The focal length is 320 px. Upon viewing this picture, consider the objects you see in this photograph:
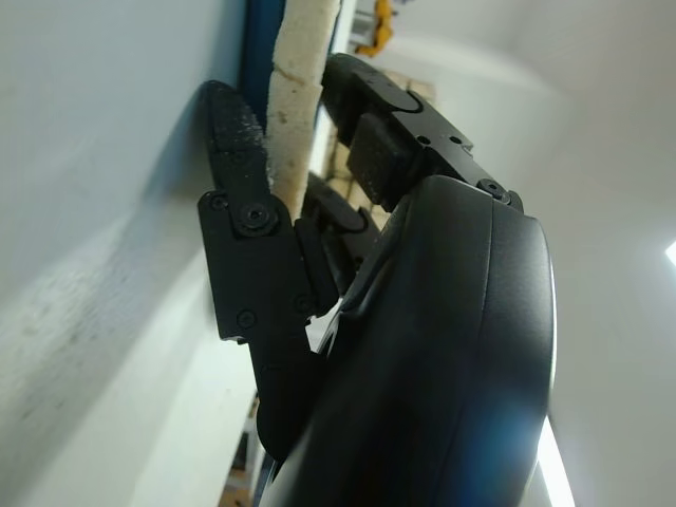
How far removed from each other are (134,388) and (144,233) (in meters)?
0.054

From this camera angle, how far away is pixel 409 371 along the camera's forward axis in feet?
0.166

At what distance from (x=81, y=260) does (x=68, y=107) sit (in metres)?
0.030

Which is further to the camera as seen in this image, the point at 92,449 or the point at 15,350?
the point at 92,449

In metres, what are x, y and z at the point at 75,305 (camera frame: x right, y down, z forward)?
(-0.053, 0.012, 0.066)

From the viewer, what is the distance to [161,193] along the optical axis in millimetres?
87

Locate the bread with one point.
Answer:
(301, 85)

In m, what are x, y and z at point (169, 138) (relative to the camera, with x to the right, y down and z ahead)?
(-0.041, -0.029, 0.083)

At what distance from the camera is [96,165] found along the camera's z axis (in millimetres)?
61

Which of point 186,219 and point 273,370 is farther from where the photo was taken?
point 186,219

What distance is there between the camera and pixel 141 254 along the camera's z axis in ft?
0.278

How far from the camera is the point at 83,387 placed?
76 mm

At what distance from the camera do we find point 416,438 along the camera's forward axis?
0.048m

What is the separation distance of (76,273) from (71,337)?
1.5cm

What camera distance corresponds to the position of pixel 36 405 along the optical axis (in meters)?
0.062

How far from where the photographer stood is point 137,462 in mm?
119

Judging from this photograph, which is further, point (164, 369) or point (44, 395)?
point (164, 369)
